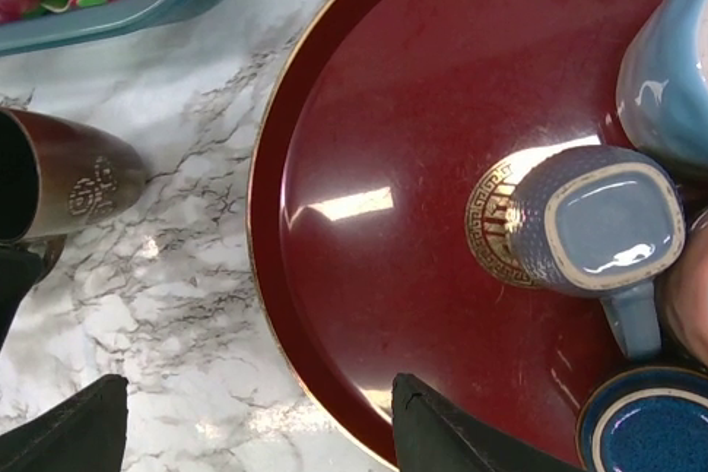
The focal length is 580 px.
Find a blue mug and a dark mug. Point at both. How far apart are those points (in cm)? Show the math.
Blue mug: pixel (593, 221), depth ≈ 20.4 cm
Dark mug: pixel (41, 177), depth ≈ 26.6 cm
Difference across the image ≈ 22.6 cm
Depth difference = 26.6 - 20.4 = 6.2 cm
Straight-line distance = sqrt(difference across the image^2 + depth difference^2) = sqrt(22.6^2 + 6.2^2) = 23.4 cm
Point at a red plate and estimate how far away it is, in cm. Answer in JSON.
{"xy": [444, 67], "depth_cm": 29.4}
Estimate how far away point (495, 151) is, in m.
0.292
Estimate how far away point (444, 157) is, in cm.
30.1
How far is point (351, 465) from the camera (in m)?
0.354
